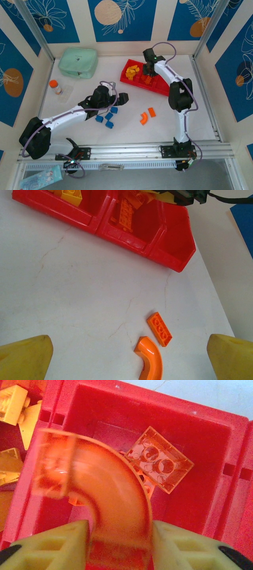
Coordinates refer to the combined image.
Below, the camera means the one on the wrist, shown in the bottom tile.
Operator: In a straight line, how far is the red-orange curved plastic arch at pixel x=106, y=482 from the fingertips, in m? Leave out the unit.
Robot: 0.032
